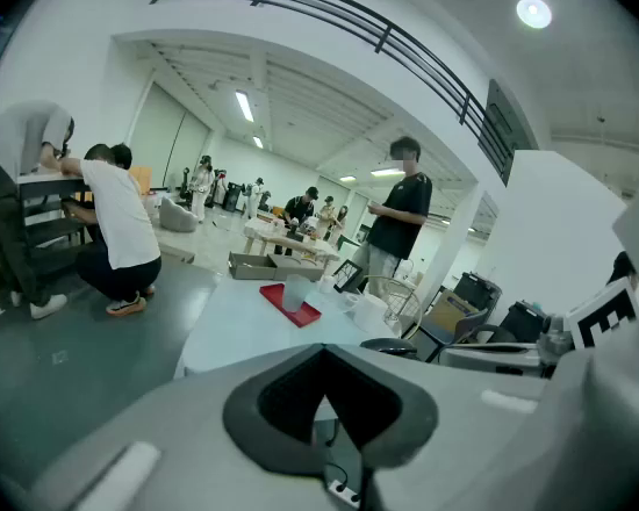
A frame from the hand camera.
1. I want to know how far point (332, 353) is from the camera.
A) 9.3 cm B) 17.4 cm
A
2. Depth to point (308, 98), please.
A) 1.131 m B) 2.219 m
B
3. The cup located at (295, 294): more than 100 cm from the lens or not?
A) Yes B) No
B
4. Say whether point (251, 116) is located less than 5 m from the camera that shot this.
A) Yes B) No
A
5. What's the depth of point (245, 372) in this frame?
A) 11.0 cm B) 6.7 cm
B
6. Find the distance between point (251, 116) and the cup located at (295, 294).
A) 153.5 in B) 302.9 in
A
